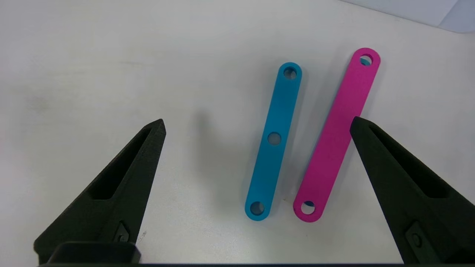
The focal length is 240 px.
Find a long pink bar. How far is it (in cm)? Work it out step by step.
Location: (357, 82)
Endpoints: (303, 220), (369, 48)
Size in pixels = sqrt((369 - 303)**2 + (220 - 48)**2) = 184 px
True size ~ 13.0 cm
Depth = focal length * true size / size in pixels = 240 * 13.0 / 184 = 17.0 cm
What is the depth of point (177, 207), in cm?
17.7
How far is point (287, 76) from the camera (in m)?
0.19
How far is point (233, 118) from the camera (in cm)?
18.4
